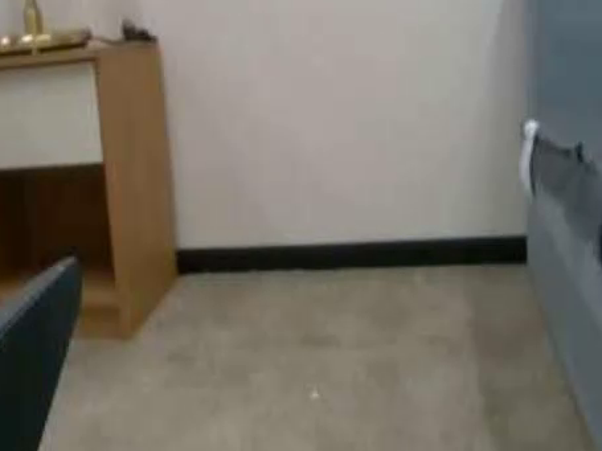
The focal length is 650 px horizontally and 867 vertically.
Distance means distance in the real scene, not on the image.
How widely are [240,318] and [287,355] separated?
191 millimetres

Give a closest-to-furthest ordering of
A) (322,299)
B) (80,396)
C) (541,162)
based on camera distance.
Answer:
(541,162), (80,396), (322,299)

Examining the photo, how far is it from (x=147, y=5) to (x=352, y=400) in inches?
34.18

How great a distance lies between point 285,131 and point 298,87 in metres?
0.083

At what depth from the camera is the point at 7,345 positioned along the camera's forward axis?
0.319 feet

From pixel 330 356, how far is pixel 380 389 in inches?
5.40

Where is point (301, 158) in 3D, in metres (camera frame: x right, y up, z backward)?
(-0.001, 0.119, -1.516)

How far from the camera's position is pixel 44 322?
11.0 cm

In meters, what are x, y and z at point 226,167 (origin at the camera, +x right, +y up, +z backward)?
(-0.177, 0.105, -1.548)

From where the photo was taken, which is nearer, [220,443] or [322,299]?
[220,443]

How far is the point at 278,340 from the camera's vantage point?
125.9 centimetres

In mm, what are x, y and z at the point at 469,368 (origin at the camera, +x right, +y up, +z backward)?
(280, -178, -1101)

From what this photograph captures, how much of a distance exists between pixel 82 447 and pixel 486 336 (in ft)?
2.315

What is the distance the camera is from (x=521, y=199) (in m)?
1.457

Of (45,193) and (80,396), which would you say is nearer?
(80,396)

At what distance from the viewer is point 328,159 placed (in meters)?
1.507

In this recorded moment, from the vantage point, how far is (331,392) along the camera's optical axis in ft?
3.540

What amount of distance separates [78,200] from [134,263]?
0.313 m

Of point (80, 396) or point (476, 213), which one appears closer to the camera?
point (80, 396)

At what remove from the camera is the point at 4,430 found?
0.096 m

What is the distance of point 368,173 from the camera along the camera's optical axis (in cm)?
150.0

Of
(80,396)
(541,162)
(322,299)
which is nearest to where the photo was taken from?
(541,162)

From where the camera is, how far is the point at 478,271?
1462 mm
